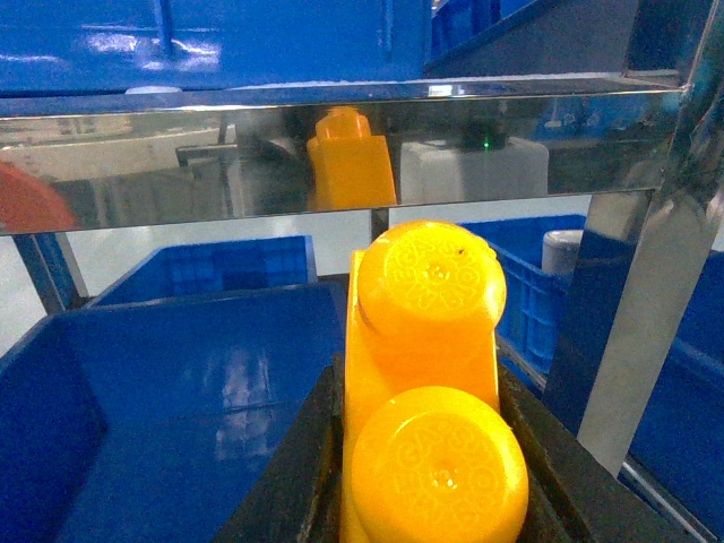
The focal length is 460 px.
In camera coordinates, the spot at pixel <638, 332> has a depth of 0.211m.
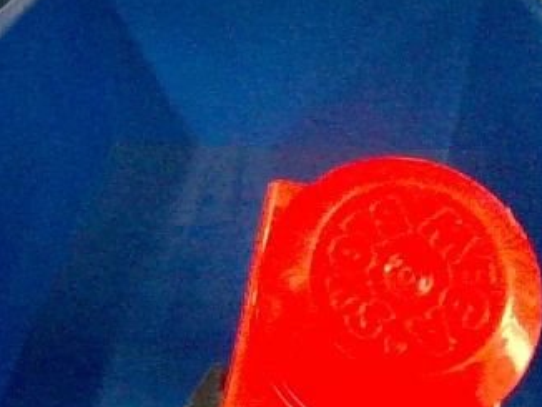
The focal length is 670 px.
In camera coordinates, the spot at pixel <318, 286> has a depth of 0.069m.
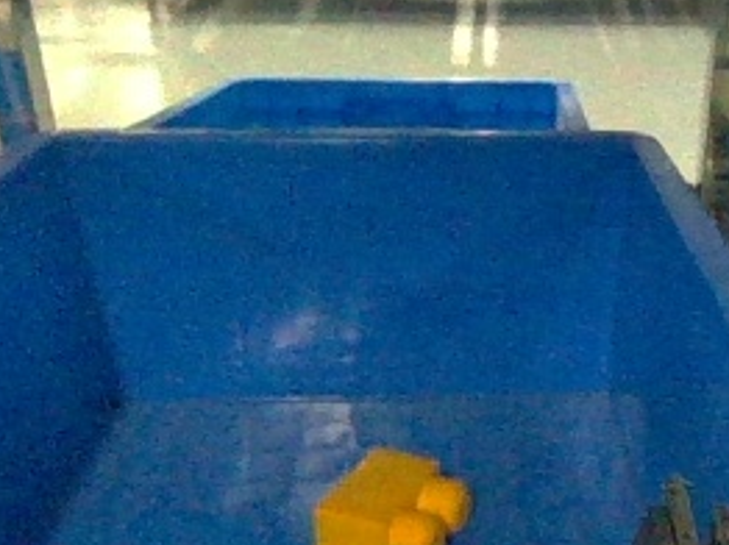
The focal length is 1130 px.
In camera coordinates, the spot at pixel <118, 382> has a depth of 0.716m.
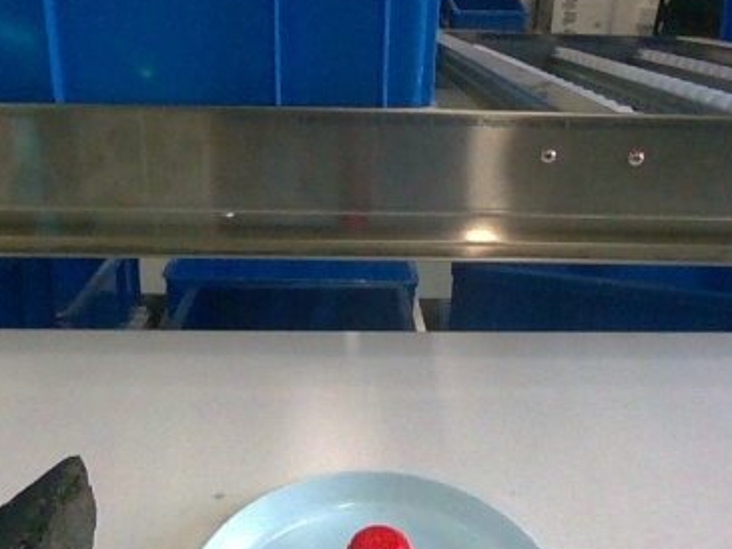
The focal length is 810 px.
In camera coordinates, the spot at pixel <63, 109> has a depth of 0.479m.
